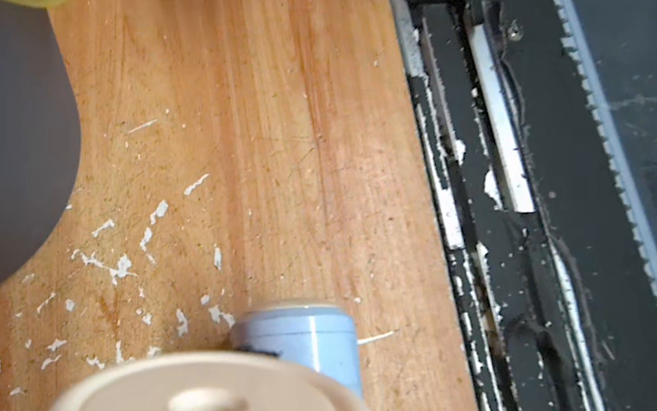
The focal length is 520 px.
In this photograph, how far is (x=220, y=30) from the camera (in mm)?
355

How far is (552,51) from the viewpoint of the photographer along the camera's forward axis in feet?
1.333

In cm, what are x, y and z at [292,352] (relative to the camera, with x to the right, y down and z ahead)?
(-1.7, 5.6, 21.7)

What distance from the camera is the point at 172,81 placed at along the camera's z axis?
1.101 feet

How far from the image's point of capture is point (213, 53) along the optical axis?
1.144 ft

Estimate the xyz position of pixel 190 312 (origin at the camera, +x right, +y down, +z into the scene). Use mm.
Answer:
(-81, 58, 295)

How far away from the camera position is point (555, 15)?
0.416 m

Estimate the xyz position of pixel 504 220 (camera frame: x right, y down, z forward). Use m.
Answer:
(0.103, 0.009, 0.362)

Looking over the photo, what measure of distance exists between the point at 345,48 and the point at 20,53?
23.7 centimetres

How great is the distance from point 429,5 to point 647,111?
0.156 m

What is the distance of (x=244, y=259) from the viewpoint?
12.29 inches

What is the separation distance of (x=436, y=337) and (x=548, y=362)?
0.218 ft

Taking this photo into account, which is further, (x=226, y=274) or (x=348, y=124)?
(x=348, y=124)

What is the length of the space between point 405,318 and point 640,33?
26.3 centimetres

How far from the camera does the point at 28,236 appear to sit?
25.7 centimetres

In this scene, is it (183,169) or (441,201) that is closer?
(183,169)

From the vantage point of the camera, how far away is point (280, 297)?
31.1 cm

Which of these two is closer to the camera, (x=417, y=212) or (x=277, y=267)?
(x=277, y=267)

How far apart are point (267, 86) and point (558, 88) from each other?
0.640 ft

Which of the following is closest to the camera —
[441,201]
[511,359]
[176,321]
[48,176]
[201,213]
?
[48,176]

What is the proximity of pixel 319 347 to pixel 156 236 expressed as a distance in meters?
0.134

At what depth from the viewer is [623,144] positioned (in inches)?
15.64

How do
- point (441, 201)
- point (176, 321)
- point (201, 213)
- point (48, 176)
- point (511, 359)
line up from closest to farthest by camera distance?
point (48, 176) < point (176, 321) < point (201, 213) < point (511, 359) < point (441, 201)
